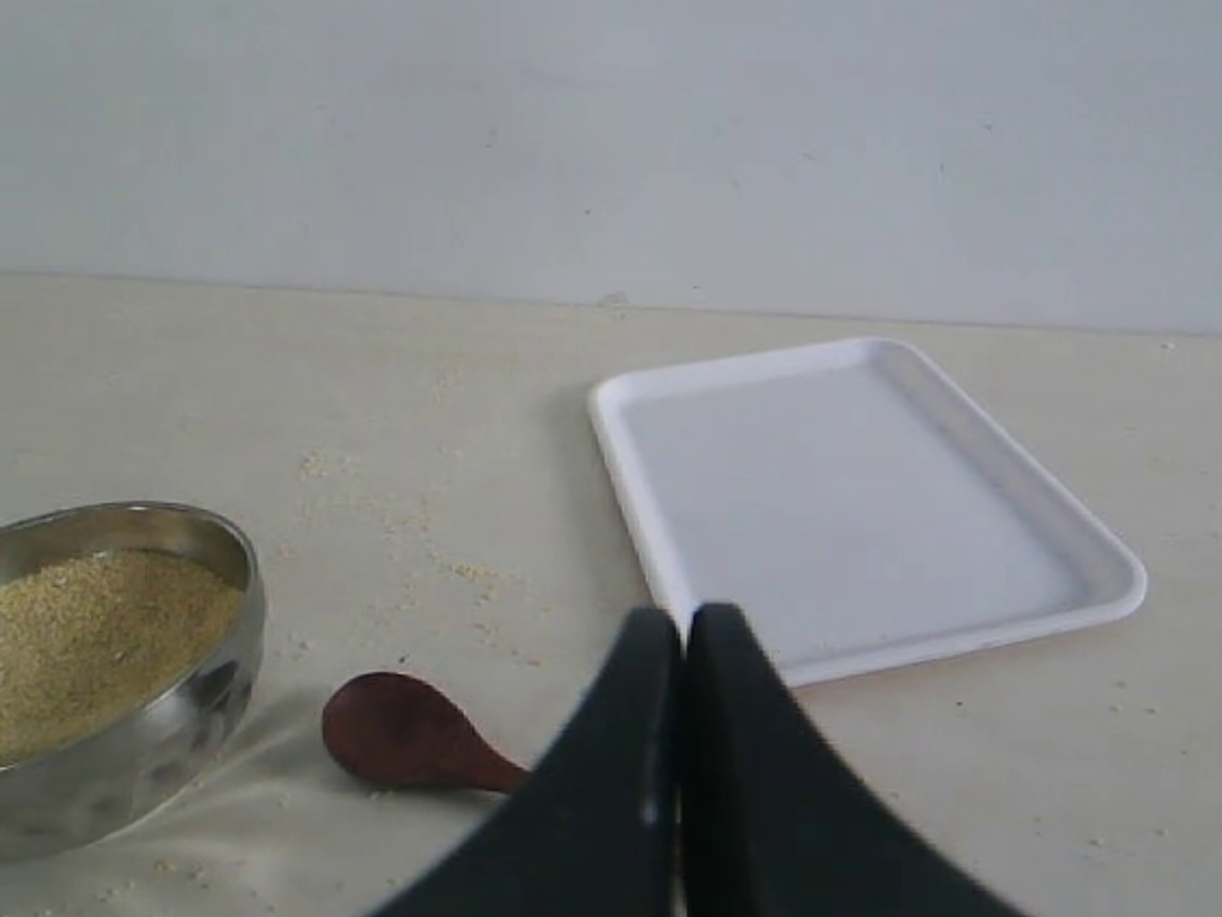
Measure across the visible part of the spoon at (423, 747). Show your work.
Actual span ≈ 3.8 cm
Edges: (422, 787), (426, 683)
Span in the image = sqrt((426 - 422)^2 + (787 - 683)^2) = 104 px
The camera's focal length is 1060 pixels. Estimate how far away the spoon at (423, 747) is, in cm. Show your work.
Depth = focal length * actual span / span in the image = 1060 * 3.8 / 104 = 38.7 cm
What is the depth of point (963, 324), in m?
0.68
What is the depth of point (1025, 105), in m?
0.60
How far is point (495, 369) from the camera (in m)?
0.65
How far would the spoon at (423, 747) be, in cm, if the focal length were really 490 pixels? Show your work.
Depth = focal length * actual span / span in the image = 490 * 3.8 / 104 = 17.9 cm
